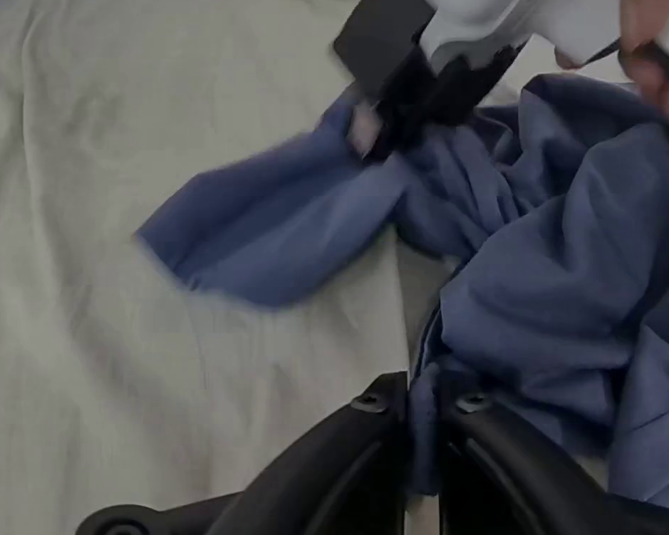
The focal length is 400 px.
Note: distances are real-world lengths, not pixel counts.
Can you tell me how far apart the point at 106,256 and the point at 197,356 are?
0.075 m

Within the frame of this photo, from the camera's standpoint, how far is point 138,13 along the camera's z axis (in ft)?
1.326

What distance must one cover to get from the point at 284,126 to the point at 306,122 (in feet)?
0.046

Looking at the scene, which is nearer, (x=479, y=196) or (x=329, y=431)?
(x=329, y=431)

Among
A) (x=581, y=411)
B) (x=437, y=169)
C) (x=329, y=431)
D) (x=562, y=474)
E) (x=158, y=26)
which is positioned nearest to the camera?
(x=562, y=474)

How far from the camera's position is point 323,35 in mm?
322

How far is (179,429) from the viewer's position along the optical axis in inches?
5.62

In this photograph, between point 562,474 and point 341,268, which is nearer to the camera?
point 562,474

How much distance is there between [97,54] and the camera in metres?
0.332

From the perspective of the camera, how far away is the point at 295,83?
0.272 metres

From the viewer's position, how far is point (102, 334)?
0.164 meters

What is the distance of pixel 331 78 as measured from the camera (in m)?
0.275

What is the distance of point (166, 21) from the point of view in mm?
375

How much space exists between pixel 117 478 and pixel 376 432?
0.373 feet

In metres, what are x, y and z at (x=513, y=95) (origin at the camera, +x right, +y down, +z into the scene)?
(0.131, -0.126, 0.261)

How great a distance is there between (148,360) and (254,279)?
5.7 cm

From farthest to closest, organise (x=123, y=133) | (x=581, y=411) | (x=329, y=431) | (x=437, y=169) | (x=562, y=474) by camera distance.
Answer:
(x=123, y=133), (x=437, y=169), (x=581, y=411), (x=329, y=431), (x=562, y=474)

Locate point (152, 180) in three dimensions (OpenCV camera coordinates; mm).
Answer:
(-105, -45, 217)

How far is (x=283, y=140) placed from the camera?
232mm

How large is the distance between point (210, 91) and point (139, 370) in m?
0.204

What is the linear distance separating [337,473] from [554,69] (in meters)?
0.358

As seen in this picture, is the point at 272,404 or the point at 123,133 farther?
the point at 123,133

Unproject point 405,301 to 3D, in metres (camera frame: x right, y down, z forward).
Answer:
(0.030, 0.015, 0.170)
